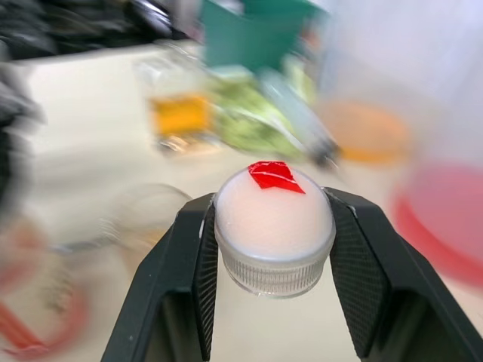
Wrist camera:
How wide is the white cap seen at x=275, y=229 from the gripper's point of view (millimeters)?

Roughly 32 millimeters.

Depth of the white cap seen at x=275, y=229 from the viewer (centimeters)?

Estimated at 7.6 centimeters.

